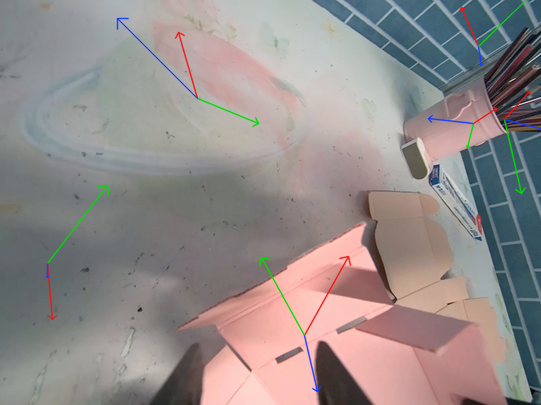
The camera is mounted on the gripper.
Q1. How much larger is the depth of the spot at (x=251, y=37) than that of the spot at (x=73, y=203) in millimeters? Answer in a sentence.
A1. Relative to the spot at (x=73, y=203), the spot at (x=251, y=37) is further back by 146 mm.

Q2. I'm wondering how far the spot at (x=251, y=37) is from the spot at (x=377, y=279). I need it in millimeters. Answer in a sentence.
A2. A string stretched from the spot at (x=377, y=279) to the spot at (x=251, y=37) would measure 289 mm.

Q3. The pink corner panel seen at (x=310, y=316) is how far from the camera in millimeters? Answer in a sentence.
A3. The distance between the lens and the pink corner panel seen at (x=310, y=316) is 137 mm.

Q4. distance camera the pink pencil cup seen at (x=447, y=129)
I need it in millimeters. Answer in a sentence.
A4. The range from the camera to the pink pencil cup seen at (x=447, y=129) is 411 mm.

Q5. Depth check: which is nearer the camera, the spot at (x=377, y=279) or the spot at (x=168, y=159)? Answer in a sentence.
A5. Looking at the spot at (x=377, y=279) and the spot at (x=168, y=159), what sits nearer the lens is the spot at (x=377, y=279).

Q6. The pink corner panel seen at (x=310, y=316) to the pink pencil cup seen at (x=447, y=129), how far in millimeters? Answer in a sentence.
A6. Between the pink corner panel seen at (x=310, y=316) and the pink pencil cup seen at (x=447, y=129), the distance is 425 mm.

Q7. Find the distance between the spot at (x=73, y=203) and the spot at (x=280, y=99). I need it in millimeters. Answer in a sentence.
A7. Measured point to point, the spot at (x=73, y=203) and the spot at (x=280, y=99) are 233 mm apart.

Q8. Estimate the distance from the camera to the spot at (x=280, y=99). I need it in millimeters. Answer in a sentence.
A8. Seen from the camera, the spot at (x=280, y=99) lies at a depth of 289 mm.

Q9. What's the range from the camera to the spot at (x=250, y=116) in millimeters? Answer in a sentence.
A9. The picture puts the spot at (x=250, y=116) at a depth of 254 mm.

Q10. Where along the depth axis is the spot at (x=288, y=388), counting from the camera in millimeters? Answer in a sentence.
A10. In this image, the depth of the spot at (x=288, y=388) is roughly 156 mm.

